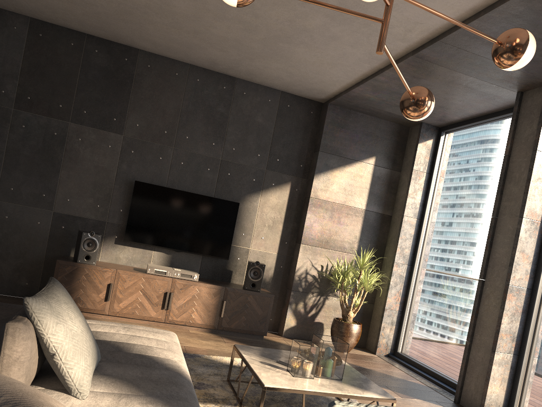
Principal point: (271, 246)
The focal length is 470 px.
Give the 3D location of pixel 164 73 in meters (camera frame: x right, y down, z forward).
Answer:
(-1.26, -2.03, 5.51)

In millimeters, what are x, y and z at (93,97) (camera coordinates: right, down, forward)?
(-2016, -1691, 5323)

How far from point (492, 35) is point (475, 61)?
0.48 m

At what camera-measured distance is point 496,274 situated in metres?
4.30

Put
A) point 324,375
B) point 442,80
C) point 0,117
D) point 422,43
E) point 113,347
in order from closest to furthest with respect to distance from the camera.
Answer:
1. point 113,347
2. point 324,375
3. point 422,43
4. point 442,80
5. point 0,117

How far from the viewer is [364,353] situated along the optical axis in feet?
19.5

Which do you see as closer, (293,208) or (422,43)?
(422,43)

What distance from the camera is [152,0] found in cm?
413

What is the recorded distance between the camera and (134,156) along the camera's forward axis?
5.49m

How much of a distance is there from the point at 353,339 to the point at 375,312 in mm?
742

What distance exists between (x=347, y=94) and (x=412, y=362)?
3261mm

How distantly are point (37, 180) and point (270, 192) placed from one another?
2706 mm

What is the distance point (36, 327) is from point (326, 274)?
4.22 m

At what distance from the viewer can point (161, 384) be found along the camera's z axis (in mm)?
2334

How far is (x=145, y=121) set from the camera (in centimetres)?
549

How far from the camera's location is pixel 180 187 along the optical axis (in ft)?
18.6

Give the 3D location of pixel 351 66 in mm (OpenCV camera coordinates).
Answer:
(810, -1814, 4720)

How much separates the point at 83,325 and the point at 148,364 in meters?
0.53

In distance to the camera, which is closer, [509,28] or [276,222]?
[509,28]

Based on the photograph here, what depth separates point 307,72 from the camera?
513 cm

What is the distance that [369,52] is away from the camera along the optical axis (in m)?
4.32

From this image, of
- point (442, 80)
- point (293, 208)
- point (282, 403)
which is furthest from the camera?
point (293, 208)

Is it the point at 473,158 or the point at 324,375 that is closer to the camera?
the point at 324,375
